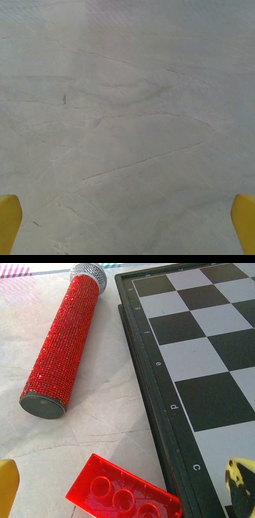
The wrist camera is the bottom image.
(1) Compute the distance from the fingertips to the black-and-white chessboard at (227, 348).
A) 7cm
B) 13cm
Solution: B
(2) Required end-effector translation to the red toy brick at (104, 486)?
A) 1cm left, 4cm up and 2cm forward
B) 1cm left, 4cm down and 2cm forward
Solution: B
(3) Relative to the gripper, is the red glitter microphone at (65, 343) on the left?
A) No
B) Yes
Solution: B
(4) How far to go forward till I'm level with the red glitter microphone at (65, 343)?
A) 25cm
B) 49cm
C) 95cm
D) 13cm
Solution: D
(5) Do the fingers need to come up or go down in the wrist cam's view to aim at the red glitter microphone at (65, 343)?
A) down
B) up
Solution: B
